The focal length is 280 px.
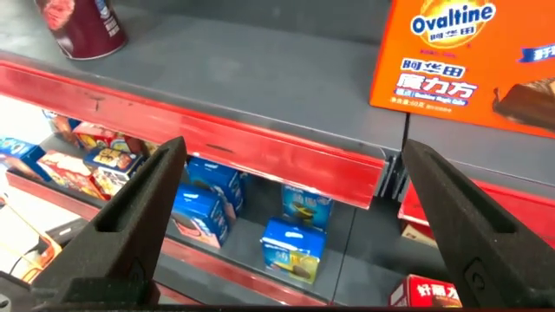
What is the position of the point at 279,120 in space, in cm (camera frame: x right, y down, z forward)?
(0.2, -2.8, 22.8)

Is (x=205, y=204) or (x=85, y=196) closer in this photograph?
(x=205, y=204)

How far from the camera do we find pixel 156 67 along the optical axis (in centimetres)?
28.2

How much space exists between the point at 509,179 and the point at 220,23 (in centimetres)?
31.9

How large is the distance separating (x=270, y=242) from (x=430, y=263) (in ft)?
1.12

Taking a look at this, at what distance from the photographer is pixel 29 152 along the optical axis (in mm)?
669

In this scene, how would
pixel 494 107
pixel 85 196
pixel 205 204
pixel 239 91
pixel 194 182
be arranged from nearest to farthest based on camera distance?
pixel 494 107, pixel 239 91, pixel 205 204, pixel 194 182, pixel 85 196

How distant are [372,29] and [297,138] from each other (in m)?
0.19

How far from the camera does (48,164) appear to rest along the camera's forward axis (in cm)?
65.1

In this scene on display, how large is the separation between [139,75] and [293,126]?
162mm

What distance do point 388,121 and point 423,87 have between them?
0.03 m

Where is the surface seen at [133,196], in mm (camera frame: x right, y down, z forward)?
(-45, 13, 88)

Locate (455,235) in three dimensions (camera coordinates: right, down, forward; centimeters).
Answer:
(5.5, 2.5, 8.7)

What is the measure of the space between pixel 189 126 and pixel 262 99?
68 millimetres

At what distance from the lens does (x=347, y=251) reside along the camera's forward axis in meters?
0.59

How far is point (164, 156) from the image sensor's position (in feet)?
0.35

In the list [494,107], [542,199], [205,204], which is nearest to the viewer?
[542,199]

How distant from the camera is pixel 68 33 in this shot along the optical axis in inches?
10.78

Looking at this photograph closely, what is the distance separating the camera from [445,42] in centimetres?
18.1

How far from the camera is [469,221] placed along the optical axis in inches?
3.18

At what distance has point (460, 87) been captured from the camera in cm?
19.8

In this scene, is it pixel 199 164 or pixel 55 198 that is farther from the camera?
pixel 55 198
